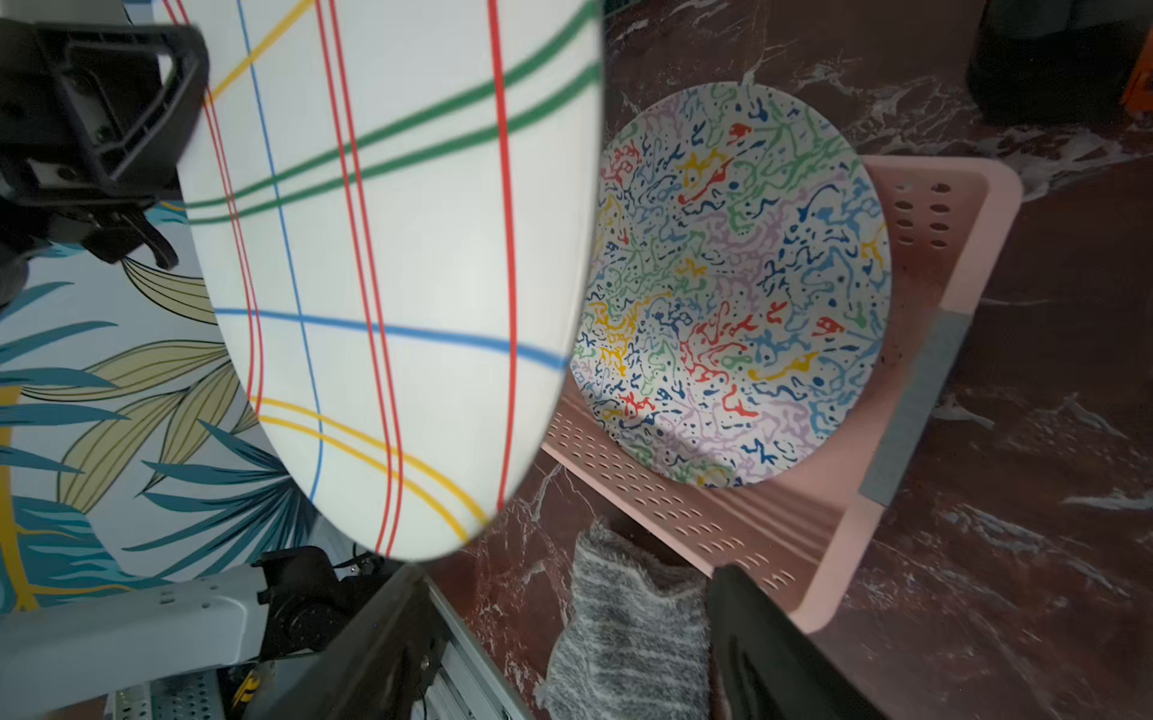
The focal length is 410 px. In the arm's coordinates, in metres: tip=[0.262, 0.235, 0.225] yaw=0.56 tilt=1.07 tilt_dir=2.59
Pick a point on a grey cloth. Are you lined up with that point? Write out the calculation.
Grey cloth: pixel (630, 653)
Spot straight below the gripper: (782, 571)
Gap right in the picture ≈ -0.102 m
Gap up in the picture ≈ -0.048 m
Picture right, in the arm's axes = (cos(yaw), sin(yaw)) = (cos(0.56), sin(0.56)) = (0.847, 0.531)
Picture up, in the arm's axes = (-sin(yaw), cos(yaw)) = (-0.531, 0.847)
Move = gap right · picture right + gap up · picture up = -0.102 · (0.847, 0.531) + (-0.048) · (-0.531, 0.847) = (-0.061, -0.095) m
Goal = tip + move = (0.262, 0.235) + (-0.061, -0.095) = (0.201, 0.140) m
Distance to move = √((-0.061)² + (-0.095)²) = 0.113 m
Lined up (within 0.02 m)? 0.113 ≥ 0.02, so no
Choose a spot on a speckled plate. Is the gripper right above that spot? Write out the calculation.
Speckled plate: pixel (730, 333)
Spot straight below the gripper: (782, 571)
Gap right in the picture ≈ 0.002 m
Gap up in the picture ≈ 0.131 m
Picture right, in the arm's axes = (cos(yaw), sin(yaw)) = (cos(0.56), sin(0.56)) = (0.847, 0.531)
Picture up, in the arm's axes = (-sin(yaw), cos(yaw)) = (-0.531, 0.847)
Move = gap right · picture right + gap up · picture up = 0.002 · (0.847, 0.531) + 0.131 · (-0.531, 0.847) = (-0.068, 0.112) m
Goal = tip + move = (0.262, 0.235) + (-0.068, 0.112) = (0.194, 0.347) m
Distance to move = √((-0.068)² + 0.112²) = 0.131 m
Lined up (within 0.02 m)? 0.131 ≥ 0.02, so no
